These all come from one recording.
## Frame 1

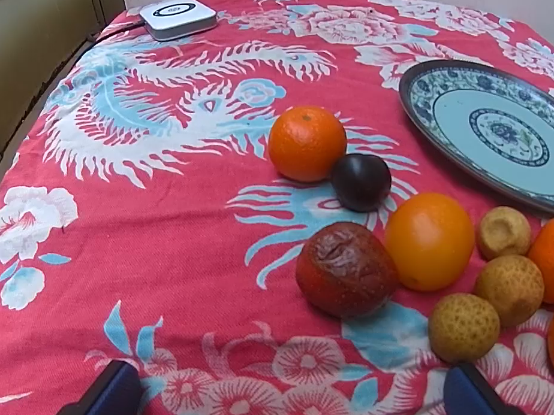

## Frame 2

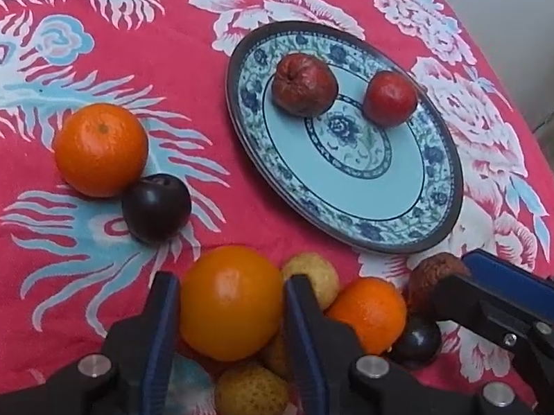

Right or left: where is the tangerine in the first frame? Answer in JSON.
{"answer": "right"}
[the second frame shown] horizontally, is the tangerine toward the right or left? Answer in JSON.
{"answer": "left"}
